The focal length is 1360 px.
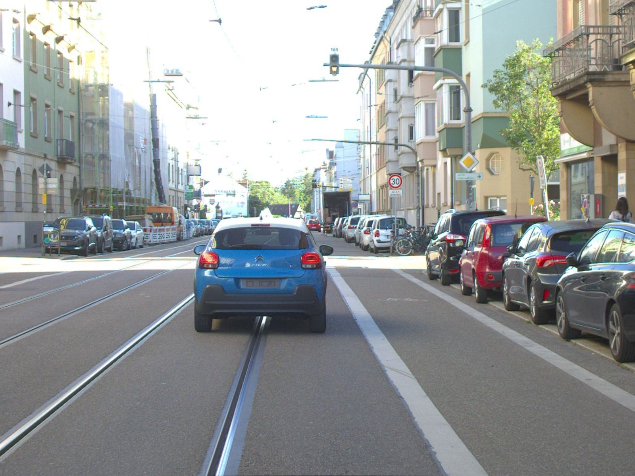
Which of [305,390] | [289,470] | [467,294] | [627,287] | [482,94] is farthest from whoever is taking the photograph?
[482,94]

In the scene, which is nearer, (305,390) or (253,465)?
(253,465)

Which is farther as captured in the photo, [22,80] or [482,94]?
[22,80]

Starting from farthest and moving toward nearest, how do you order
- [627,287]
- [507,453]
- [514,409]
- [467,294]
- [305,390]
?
[467,294] → [627,287] → [305,390] → [514,409] → [507,453]

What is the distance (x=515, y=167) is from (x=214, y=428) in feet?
144

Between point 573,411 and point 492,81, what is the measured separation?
4303 centimetres

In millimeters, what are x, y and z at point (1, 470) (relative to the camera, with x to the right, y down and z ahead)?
(-1881, 1374, 8085)

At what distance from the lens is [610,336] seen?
1563 cm

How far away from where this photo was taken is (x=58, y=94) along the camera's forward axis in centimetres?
6947

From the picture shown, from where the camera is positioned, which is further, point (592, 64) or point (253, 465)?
point (592, 64)

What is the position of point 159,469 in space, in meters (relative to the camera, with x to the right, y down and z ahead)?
(-0.94, 1.37, 8.07)

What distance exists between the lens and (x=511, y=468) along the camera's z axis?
840 cm

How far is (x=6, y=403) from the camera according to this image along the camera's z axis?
35.7 ft

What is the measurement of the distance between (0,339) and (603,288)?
7.31m

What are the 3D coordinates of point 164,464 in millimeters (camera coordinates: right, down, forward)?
(-925, 1368, 8247)

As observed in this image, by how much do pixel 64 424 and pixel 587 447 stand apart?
147 inches

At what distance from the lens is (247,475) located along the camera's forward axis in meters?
7.88

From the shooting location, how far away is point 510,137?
171 ft

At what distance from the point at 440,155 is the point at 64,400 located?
2322 inches

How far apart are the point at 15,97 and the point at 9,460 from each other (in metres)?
52.9

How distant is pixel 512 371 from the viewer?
13698 mm

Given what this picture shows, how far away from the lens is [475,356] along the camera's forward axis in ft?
49.8

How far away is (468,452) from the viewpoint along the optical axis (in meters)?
8.92
